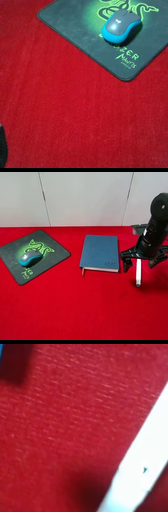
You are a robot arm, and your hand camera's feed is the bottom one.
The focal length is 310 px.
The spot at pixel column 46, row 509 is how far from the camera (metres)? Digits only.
0.137
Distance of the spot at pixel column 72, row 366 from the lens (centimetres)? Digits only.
11.9
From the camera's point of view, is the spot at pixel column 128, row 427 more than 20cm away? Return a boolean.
false
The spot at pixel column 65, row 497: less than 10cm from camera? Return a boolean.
false
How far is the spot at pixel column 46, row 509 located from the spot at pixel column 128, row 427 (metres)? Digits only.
0.051
